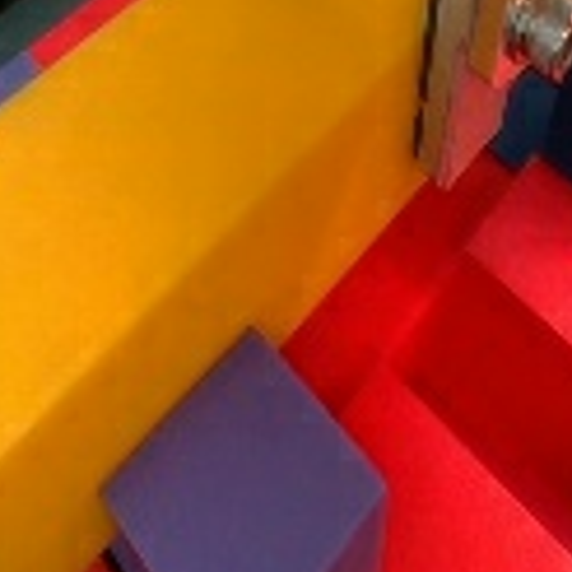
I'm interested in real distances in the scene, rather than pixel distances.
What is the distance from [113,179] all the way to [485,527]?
10.1 centimetres

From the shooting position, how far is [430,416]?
0.171 meters

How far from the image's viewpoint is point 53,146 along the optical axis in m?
0.106

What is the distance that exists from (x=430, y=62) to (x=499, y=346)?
0.096 metres

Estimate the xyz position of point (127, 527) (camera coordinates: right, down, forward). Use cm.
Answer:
(-2.2, 2.5, 10.5)

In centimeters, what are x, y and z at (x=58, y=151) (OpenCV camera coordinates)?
(-3.3, -1.5, 10.5)

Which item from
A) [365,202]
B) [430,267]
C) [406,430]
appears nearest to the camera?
[365,202]

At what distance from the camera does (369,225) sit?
135mm

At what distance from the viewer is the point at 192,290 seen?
0.330 ft

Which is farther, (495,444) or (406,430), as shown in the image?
(495,444)

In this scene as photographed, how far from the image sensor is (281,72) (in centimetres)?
11.2

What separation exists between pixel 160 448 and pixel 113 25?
0.165ft

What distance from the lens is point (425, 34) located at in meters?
0.115

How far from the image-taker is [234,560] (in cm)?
10.3

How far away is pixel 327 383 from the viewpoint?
18.7 centimetres

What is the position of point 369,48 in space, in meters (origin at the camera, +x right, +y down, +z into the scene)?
(0.013, -0.028, 0.113)

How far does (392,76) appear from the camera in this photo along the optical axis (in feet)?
0.372

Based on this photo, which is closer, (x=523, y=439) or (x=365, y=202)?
(x=365, y=202)

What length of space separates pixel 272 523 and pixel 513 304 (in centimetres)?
10.3

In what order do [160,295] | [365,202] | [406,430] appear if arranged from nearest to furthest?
[160,295]
[365,202]
[406,430]

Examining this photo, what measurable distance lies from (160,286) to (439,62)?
0.051m

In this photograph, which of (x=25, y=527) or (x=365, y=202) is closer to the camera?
(x=25, y=527)
